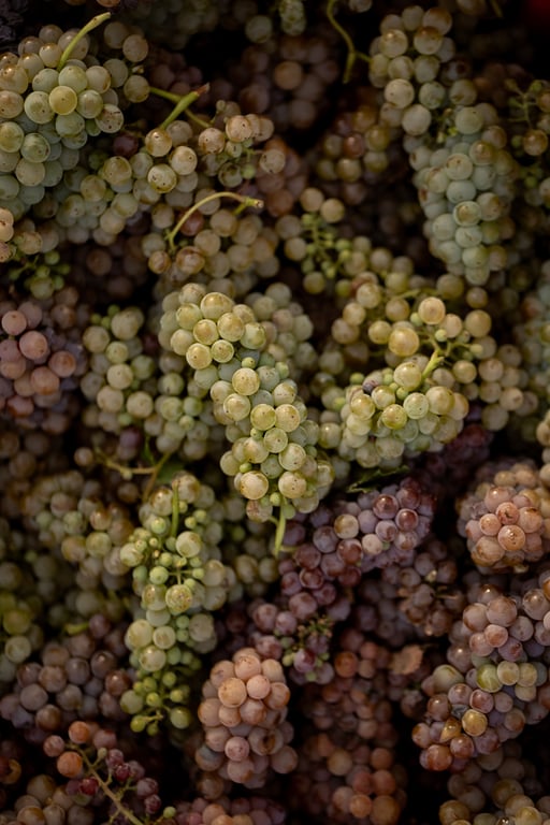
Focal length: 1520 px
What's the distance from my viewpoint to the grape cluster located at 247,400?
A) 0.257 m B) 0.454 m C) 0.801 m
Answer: C)
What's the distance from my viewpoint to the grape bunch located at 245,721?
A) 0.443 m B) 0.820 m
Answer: B)
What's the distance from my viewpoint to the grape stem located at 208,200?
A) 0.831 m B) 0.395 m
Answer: A)
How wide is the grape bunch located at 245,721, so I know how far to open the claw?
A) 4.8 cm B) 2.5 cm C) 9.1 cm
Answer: A)
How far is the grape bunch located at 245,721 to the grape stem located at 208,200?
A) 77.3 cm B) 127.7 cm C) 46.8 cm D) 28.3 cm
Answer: D)
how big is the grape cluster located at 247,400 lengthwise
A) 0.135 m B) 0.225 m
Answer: A)
